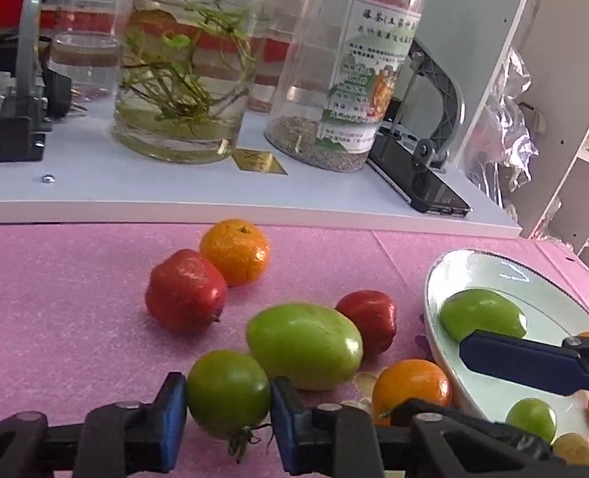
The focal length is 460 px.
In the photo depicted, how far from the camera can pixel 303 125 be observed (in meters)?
0.360

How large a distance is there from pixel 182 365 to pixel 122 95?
7.79 inches

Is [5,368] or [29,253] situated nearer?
[5,368]

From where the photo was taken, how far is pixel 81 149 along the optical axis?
28.3cm

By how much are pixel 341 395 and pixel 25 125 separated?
23.7 cm

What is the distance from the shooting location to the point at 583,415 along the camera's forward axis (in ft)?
0.791

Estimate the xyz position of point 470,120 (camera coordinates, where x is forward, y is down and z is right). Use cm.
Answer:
(51.6, -14.6, 21.8)

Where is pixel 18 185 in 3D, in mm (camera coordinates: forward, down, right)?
(228, -34, -158)

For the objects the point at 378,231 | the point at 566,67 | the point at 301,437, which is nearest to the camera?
the point at 301,437

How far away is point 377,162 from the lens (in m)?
0.415

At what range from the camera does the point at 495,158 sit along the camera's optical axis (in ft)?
1.720

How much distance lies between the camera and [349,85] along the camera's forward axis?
13.27 inches

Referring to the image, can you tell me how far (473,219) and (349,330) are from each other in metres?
0.270

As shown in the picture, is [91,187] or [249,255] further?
[91,187]

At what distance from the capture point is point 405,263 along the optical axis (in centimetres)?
32.3

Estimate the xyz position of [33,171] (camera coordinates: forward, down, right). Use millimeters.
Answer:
(244, -45, -158)

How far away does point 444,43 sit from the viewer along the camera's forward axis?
536mm

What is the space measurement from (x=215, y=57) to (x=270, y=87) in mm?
165

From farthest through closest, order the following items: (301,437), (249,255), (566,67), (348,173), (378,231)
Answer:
(566,67) → (348,173) → (378,231) → (249,255) → (301,437)

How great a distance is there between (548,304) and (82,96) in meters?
0.415

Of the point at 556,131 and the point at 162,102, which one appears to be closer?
the point at 162,102

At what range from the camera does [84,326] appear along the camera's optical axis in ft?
0.602

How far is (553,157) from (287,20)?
1.896 feet
